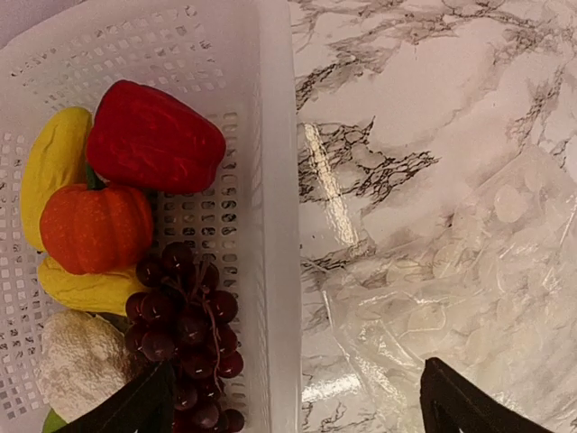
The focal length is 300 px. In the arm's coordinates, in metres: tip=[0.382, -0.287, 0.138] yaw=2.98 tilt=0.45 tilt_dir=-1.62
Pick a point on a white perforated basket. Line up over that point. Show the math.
White perforated basket: at (219, 54)
Where the gripper would land: (299, 357)
Error right in the image ≈ -0.049 m
Error up in the image ≈ 0.158 m
Image right, in the arm's axes = (cos(yaw), sin(yaw)) = (cos(2.98), sin(2.98)) = (-0.987, 0.161)
Image up, in the arm's axes = (-sin(yaw), cos(yaw)) = (-0.161, -0.987)
Move = error right × image right + error up × image up = -0.049 × (-0.987, 0.161) + 0.158 × (-0.161, -0.987) = (0.023, -0.164) m
Target = tip + move = (0.382, -0.287) + (0.023, -0.164) = (0.405, -0.451) m
Length of the move = √(0.023² + (-0.164)²) = 0.166 m
Lined up before moving (within 0.02 m)? 0.166 ≥ 0.02, so no
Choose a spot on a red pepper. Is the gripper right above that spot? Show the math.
Red pepper: at (149, 142)
Where the gripper would land: (299, 357)
Error right in the image ≈ -0.088 m
Error up in the image ≈ 0.102 m
Image right, in the arm's axes = (cos(yaw), sin(yaw)) = (cos(2.98), sin(2.98)) = (-0.987, 0.161)
Image up, in the arm's axes = (-sin(yaw), cos(yaw)) = (-0.161, -0.987)
Move = error right × image right + error up × image up = -0.088 × (-0.987, 0.161) + 0.102 × (-0.161, -0.987) = (0.070, -0.115) m
Target = tip + move = (0.382, -0.287) + (0.070, -0.115) = (0.452, -0.402) m
Length of the move = √(0.070² + (-0.115)²) = 0.135 m
Lined up (within 0.02 m)? 0.135 ≥ 0.02, so no
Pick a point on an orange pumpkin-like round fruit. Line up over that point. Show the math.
Orange pumpkin-like round fruit: at (95, 225)
Where the gripper would land: (299, 357)
Error right in the image ≈ -0.115 m
Error up in the image ≈ 0.054 m
Image right, in the arm's axes = (cos(yaw), sin(yaw)) = (cos(2.98), sin(2.98)) = (-0.987, 0.161)
Image up, in the arm's axes = (-sin(yaw), cos(yaw)) = (-0.161, -0.987)
Move = error right × image right + error up × image up = -0.115 × (-0.987, 0.161) + 0.054 × (-0.161, -0.987) = (0.105, -0.072) m
Target = tip + move = (0.382, -0.287) + (0.105, -0.072) = (0.487, -0.359) m
Length of the move = √(0.105² + (-0.072)²) = 0.127 m
Lined up before moving (within 0.02 m)? 0.127 ≥ 0.02, so no
